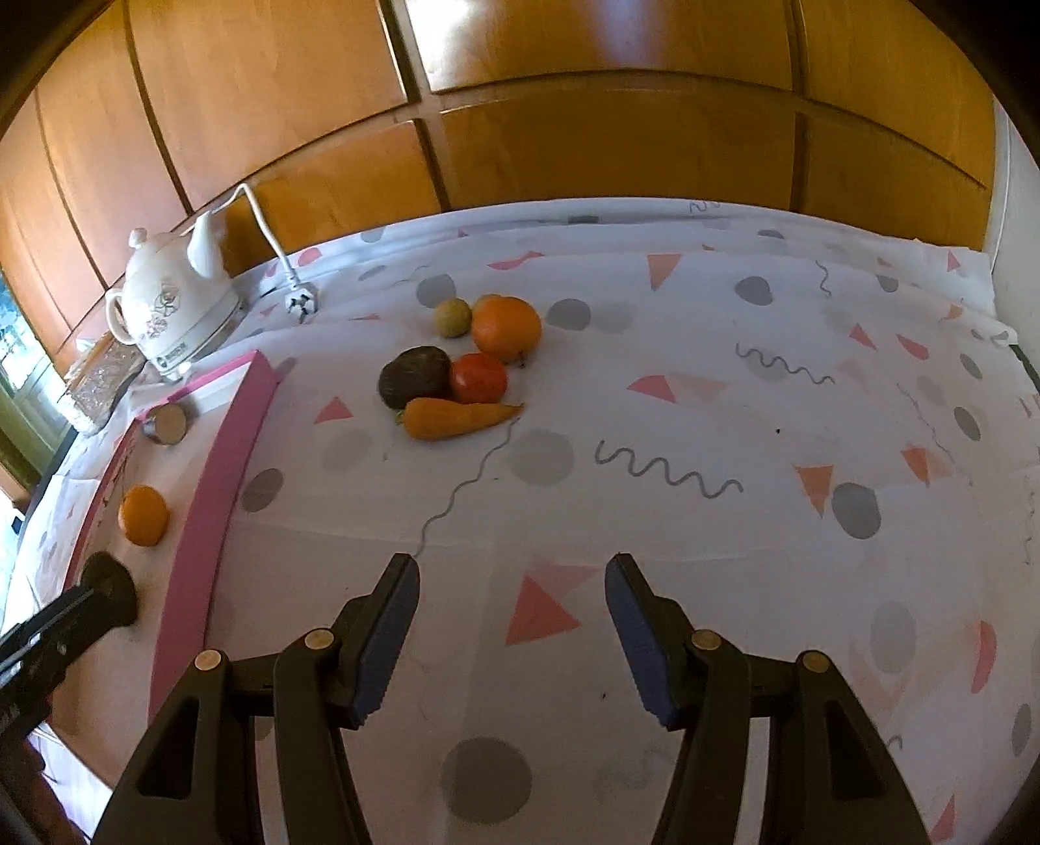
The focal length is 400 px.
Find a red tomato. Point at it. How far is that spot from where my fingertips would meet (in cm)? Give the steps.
Where the fingertips would meet: pixel (514, 563), depth: about 12.9 cm
Red tomato: pixel (479, 377), depth: about 20.0 cm
Forward = object depth - fingertip depth = 20.0 - 12.9 = 7.1 cm
Right of the fingertips: about -1.7 cm
Down from the fingertips: about -7.5 cm
Distance = sqrt(forward^2 + right^2 + down^2) = sqrt(7.1^2 + (-1.7)^2 + (-7.5)^2) = 10.5 cm
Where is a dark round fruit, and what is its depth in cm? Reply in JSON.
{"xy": [414, 377], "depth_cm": 20.6}
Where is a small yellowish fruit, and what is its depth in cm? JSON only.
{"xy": [454, 318], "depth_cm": 24.7}
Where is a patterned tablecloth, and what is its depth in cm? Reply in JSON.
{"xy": [715, 402], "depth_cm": 18.7}
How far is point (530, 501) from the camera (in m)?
0.169
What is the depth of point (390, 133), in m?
0.305
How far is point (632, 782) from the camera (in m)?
0.091
